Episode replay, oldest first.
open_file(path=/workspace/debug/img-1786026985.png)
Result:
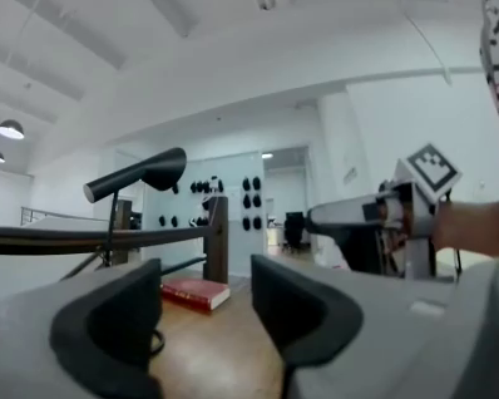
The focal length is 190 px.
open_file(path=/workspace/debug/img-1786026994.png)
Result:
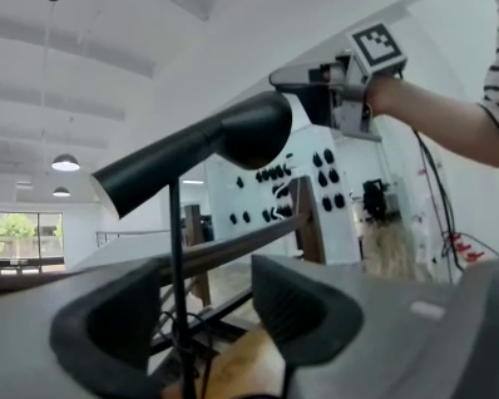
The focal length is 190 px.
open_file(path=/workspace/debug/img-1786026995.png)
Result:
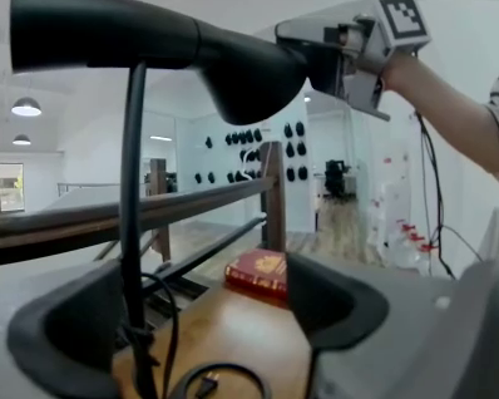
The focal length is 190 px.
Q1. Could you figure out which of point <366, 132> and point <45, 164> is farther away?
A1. point <45, 164>

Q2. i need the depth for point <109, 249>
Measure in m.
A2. 1.58

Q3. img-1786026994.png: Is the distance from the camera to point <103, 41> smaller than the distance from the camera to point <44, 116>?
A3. yes

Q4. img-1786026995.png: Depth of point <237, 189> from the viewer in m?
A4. 0.81

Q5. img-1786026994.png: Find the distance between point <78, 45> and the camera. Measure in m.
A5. 1.53

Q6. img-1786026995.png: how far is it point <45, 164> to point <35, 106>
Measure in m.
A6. 4.67

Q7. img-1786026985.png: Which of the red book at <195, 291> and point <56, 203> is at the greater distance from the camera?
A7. point <56, 203>

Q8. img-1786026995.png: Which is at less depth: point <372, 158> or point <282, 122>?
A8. point <372, 158>

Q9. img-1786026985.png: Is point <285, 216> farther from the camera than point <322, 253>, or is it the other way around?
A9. point <285, 216>

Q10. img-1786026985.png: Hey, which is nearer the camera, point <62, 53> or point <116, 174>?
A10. point <116, 174>

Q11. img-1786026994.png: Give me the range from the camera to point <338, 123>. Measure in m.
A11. 0.25

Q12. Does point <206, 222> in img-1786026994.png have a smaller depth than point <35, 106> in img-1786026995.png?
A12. no

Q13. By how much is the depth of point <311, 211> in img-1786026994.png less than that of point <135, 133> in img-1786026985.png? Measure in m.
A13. 0.71

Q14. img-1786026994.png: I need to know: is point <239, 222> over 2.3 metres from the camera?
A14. yes

